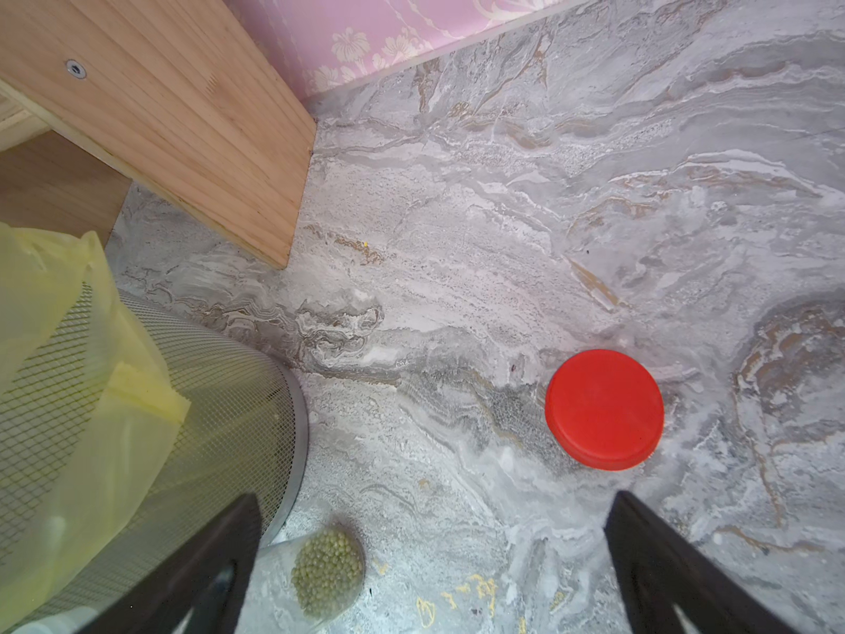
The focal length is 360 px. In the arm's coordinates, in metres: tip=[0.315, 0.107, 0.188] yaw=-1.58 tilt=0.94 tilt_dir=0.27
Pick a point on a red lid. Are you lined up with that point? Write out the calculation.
Red lid: at (604, 408)
Spot straight below the gripper: (520, 496)
Gap right in the picture ~ 0.060 m
Gap up in the picture ~ 0.048 m
Picture right, in the arm's axes = (cos(yaw), sin(yaw)) = (cos(-1.58), sin(-1.58)) = (-0.009, -1.000)
Picture up, in the arm's axes = (-sin(yaw), cos(yaw)) = (1.000, -0.009)
Move = gap right * picture right + gap up * picture up = 0.060 * (-0.009, -1.000) + 0.048 * (1.000, -0.009) = (0.047, -0.060) m
New position = tip + move = (0.315, 0.107) + (0.047, -0.060) = (0.362, 0.047) m
Length of the move = sqrt(0.047**2 + (-0.060)**2) = 0.076 m
Lined up (within 0.02 m)? 0.076 >= 0.02, so no
